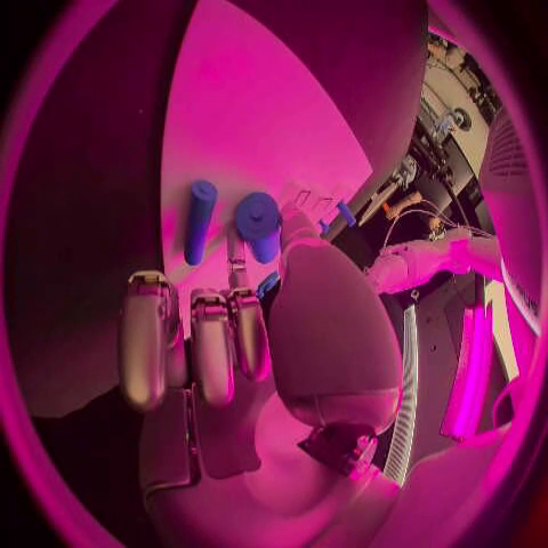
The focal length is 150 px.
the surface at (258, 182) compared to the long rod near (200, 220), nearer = long rod near (200, 220)
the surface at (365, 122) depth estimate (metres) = 0.129
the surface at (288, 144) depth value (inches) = 4.0
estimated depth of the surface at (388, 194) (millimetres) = 1194
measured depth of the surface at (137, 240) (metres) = 0.079
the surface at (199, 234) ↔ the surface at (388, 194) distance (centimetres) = 176.1
